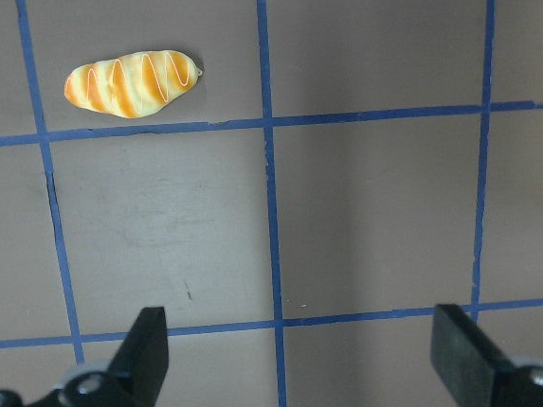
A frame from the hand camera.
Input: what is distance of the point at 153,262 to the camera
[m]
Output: roughly 0.508 meters
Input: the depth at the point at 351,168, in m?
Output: roughly 0.495 meters
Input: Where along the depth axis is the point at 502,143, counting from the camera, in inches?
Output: roughly 19.6 inches
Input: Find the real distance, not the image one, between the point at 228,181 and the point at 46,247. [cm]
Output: roughly 21.9 centimeters
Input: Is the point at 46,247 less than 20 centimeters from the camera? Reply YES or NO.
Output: NO
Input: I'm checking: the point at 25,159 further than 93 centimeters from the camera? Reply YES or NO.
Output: NO
